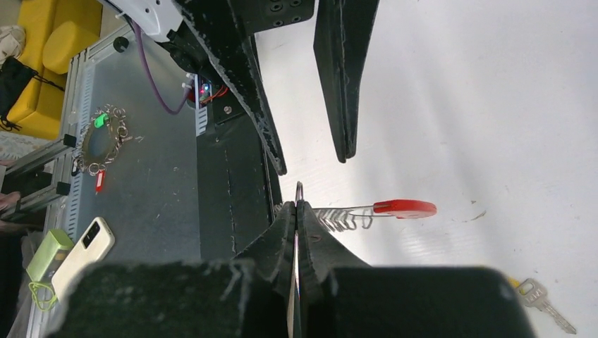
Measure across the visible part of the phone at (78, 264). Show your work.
Physical size ≈ 17.4 cm
Opposite edges: (56, 295), (107, 226)
Size in pixels = √((107 - 56)² + (295 - 226)²) = 86 px
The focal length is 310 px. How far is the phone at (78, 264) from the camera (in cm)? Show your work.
Depth = focal length × physical size / size in pixels = 310 × 17.4 / 86 = 62.7 cm
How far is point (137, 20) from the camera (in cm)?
43.0
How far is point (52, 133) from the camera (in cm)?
208.7
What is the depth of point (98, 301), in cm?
3.1
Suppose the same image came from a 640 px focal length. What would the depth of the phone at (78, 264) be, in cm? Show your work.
Depth = focal length × physical size / size in pixels = 640 × 17.4 / 86 = 129.5 cm
